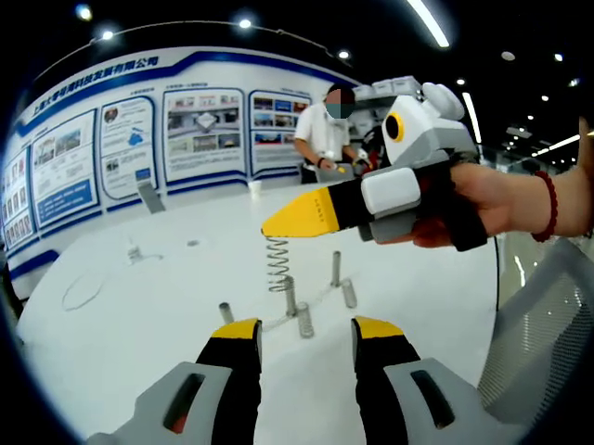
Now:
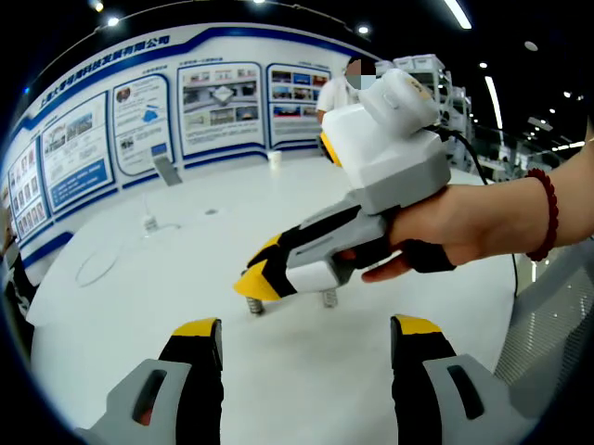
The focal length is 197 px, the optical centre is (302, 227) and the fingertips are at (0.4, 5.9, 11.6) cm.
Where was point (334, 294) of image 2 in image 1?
[310, 325]
